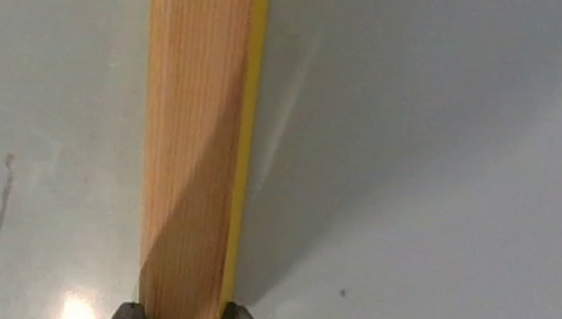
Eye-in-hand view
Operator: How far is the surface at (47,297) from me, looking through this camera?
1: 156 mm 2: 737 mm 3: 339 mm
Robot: 1
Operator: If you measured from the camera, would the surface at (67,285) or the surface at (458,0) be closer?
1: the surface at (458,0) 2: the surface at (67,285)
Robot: 1
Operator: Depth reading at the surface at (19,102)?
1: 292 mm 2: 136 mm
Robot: 2
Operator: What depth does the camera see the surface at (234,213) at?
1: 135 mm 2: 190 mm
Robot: 1
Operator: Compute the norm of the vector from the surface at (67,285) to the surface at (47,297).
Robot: 7 mm
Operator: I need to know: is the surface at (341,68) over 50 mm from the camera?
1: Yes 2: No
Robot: 1
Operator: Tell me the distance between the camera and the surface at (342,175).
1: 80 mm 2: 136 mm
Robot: 2
